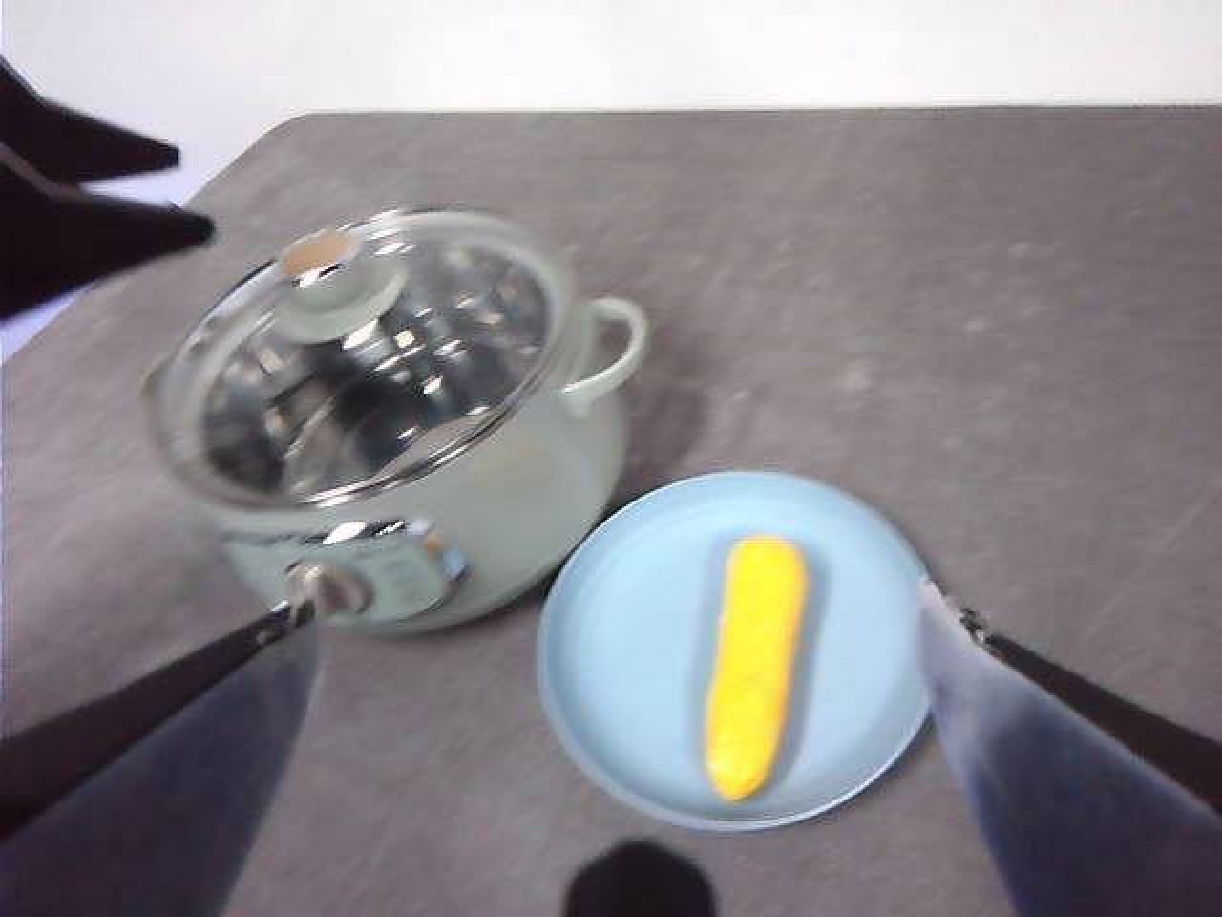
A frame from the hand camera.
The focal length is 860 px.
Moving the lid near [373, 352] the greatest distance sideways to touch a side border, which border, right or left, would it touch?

right

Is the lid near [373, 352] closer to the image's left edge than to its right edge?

yes

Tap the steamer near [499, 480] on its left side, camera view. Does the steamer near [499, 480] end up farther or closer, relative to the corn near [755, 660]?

closer

